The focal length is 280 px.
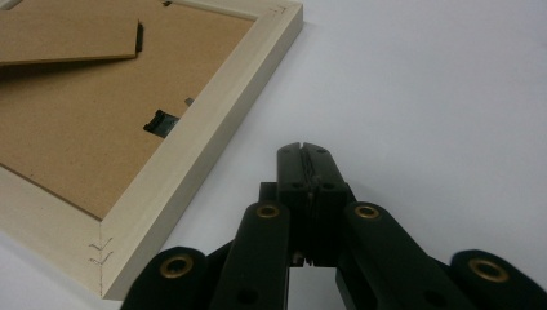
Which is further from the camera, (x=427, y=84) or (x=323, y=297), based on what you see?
(x=427, y=84)

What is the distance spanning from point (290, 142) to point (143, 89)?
0.357ft

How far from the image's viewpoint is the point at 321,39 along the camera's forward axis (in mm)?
204

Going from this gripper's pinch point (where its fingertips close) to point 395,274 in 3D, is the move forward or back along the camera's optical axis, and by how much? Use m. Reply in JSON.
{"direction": "back", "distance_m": 0.060}

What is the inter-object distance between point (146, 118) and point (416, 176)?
0.161 m

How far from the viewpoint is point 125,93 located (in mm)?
190

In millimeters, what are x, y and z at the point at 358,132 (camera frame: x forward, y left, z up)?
(161, -49, 13)

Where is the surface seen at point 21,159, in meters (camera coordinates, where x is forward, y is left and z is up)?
(0.168, 0.152, -0.003)

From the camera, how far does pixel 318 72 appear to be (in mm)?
187

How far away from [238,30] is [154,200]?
140 millimetres

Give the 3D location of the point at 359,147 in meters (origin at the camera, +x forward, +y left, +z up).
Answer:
(0.156, -0.048, 0.004)

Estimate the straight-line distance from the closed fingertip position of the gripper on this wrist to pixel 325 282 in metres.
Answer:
0.053

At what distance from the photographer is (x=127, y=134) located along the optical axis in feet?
0.563

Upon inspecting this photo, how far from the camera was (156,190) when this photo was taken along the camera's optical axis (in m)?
0.142

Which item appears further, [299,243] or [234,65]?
[234,65]

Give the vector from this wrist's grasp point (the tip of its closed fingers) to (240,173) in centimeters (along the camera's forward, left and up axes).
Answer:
(4.2, 2.7, -0.4)

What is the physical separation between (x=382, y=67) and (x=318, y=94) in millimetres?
49

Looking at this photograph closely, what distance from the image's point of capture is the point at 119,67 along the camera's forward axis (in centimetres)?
20.4

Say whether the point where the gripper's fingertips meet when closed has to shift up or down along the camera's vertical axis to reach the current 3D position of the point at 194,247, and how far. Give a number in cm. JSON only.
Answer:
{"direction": "down", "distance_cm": 3.8}

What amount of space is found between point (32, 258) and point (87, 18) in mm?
194

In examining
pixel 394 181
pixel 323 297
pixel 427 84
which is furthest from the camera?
pixel 427 84

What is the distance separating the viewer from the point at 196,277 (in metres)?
0.054

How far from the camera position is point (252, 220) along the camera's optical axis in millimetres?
68

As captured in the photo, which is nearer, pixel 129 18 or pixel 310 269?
pixel 310 269

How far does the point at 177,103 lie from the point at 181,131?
0.095 ft

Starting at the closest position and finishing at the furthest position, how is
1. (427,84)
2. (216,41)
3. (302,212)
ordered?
(302,212) < (427,84) < (216,41)

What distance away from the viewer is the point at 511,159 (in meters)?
0.145
